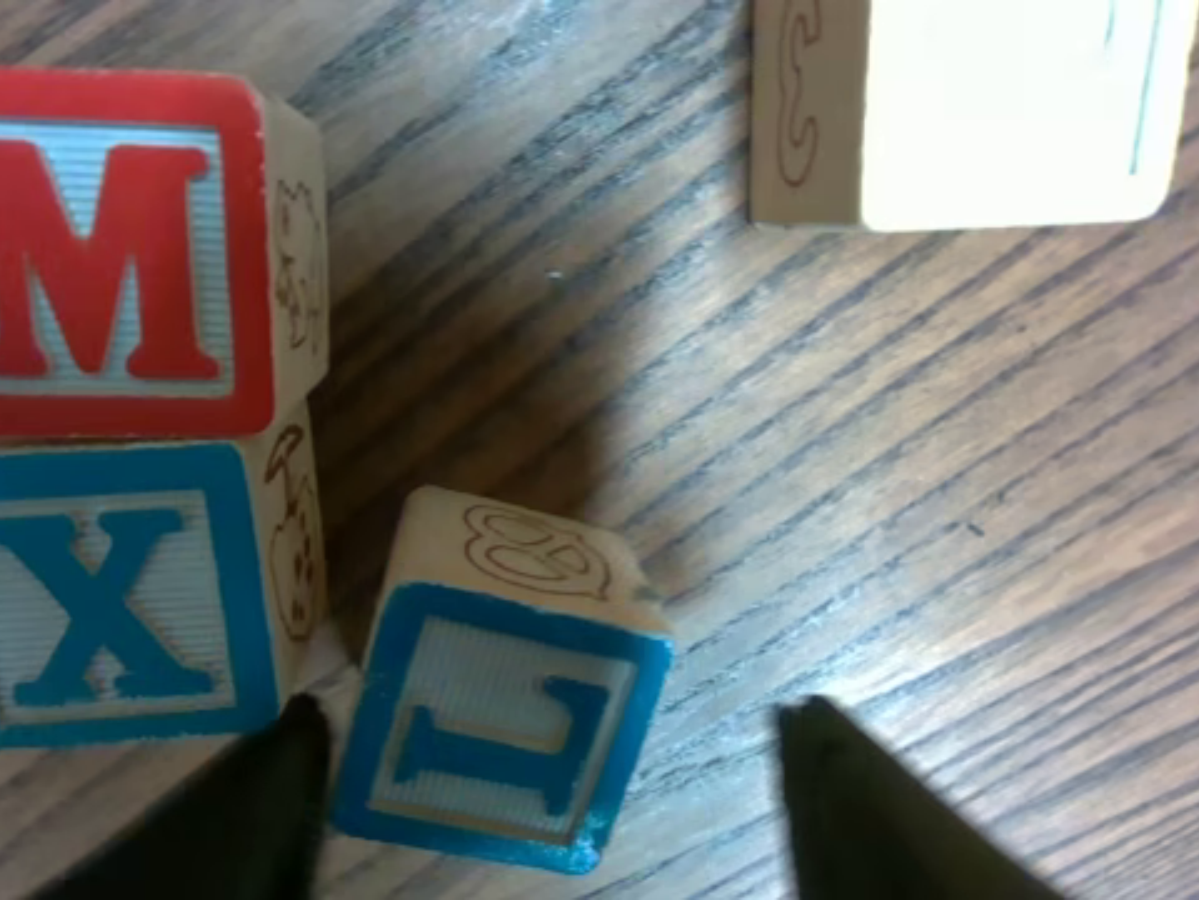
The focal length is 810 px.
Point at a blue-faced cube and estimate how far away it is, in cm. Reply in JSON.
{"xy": [520, 653], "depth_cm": 7.7}
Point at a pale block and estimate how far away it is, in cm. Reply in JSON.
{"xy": [975, 113], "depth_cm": 7.1}
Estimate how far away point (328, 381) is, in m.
0.102
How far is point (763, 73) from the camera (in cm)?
9.3
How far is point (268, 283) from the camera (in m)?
0.066
